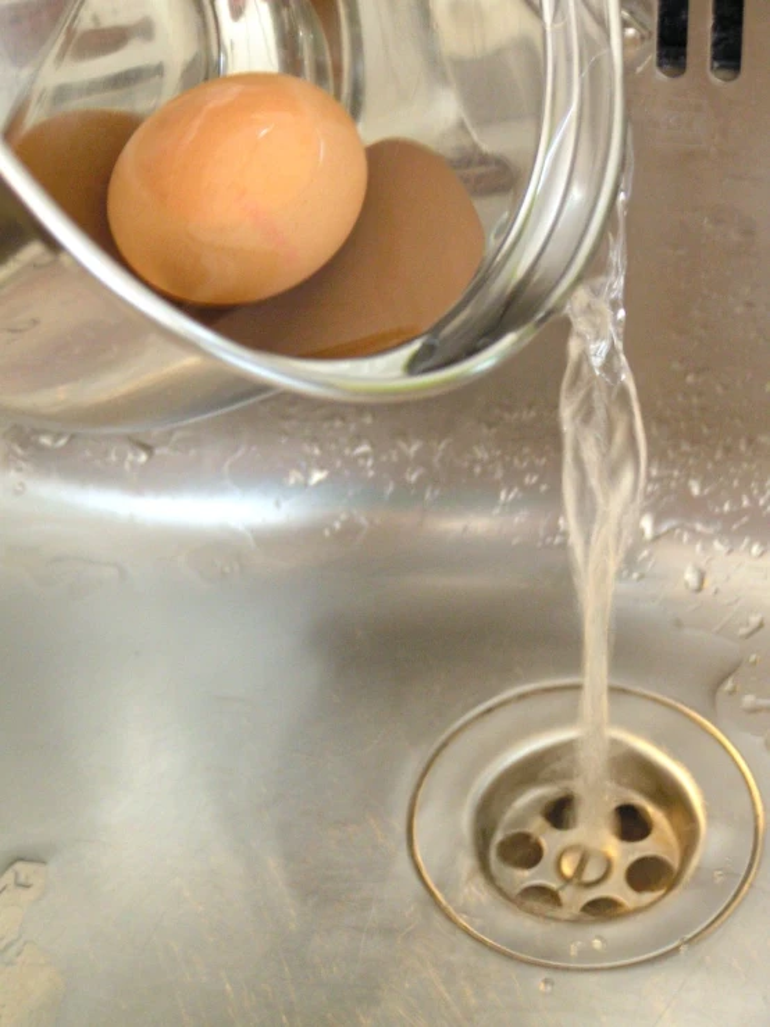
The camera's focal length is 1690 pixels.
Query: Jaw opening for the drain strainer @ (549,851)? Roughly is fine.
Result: Close to 8 cm.
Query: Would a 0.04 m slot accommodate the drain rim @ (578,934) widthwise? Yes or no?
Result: No
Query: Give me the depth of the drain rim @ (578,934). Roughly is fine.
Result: Its depth is about 39 cm.
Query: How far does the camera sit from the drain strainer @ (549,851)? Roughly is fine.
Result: Depth: 41 cm.
